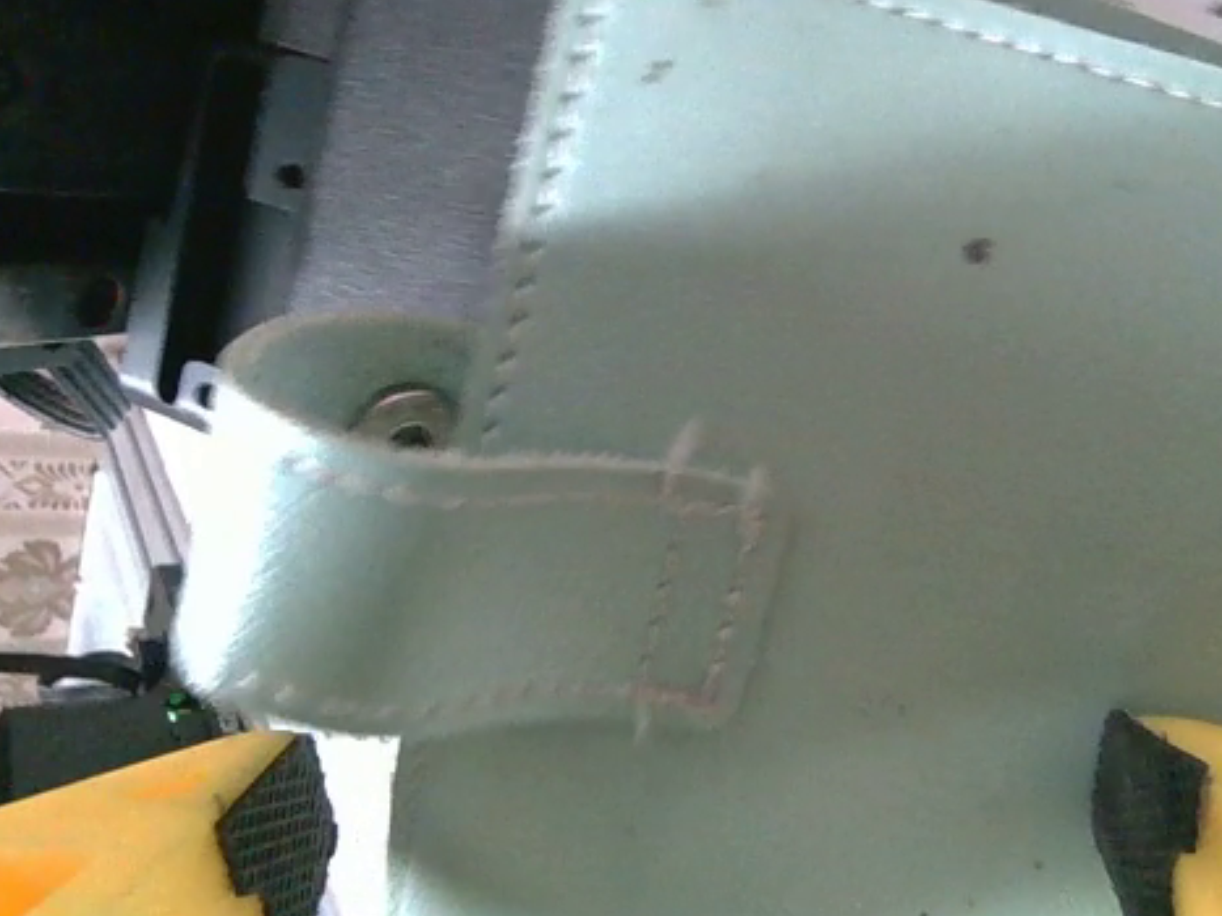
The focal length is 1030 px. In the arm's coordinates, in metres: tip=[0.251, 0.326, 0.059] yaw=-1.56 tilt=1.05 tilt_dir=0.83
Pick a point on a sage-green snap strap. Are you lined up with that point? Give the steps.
Sage-green snap strap: pixel (522, 634)
Going straight down, the gripper lands at: (714, 773)
Error right in the image ≈ 0.009 m (measured parallel to the ground, though from here the point appears left of the landing spot)
Error up in the image ≈ 0.014 m
Image right, in the arm's axes = (cos(yaw), sin(yaw)) = (cos(-1.56), sin(-1.56)) = (0.011, -1.000)
Image up, in the arm's axes = (-sin(yaw), cos(yaw)) = (1.000, 0.011)
Move = error right × image right + error up × image up = 0.009 × (0.011, -1.000) + 0.014 × (1.000, 0.011) = (0.014, -0.009) m
Target = tip + move = (0.251, 0.326) + (0.014, -0.009) = (0.265, 0.317) m
Length of the move = √(0.014² + (-0.009)²) = 0.017 m
Lined up (within 0.02 m)? 0.017 < 0.02, so yes
